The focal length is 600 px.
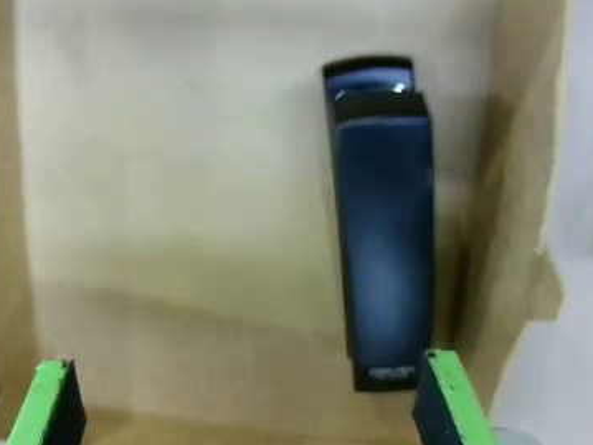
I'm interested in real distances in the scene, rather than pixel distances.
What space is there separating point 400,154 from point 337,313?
0.10m

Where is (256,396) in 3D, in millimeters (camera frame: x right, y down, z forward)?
(-17, 77, 261)

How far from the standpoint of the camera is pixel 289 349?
0.828 feet

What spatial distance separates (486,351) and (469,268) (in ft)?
0.14

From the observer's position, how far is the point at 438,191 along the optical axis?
227mm

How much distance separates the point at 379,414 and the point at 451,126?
0.13m

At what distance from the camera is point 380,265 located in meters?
0.19

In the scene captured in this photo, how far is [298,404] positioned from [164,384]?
2.41 inches

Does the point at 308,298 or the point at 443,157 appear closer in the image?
the point at 443,157

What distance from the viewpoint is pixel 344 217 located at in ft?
0.58

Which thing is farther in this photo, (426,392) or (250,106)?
(250,106)

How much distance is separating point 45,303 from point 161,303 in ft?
0.18

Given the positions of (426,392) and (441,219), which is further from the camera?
(441,219)

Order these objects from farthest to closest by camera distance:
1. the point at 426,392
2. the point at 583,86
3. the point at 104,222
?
1. the point at 104,222
2. the point at 583,86
3. the point at 426,392

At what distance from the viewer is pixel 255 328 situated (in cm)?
25.0

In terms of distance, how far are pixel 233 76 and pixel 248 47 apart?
0.041ft

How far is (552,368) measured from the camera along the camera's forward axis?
25.0cm

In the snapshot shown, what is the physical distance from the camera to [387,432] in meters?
0.26

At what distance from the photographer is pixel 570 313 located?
241 mm

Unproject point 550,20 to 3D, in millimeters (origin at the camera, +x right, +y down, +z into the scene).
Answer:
(67, -51, 142)

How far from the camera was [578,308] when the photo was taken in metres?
0.24

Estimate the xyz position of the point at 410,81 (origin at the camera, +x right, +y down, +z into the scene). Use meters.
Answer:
(0.042, -0.050, 0.210)

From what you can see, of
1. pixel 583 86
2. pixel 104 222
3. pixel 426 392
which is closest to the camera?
pixel 426 392
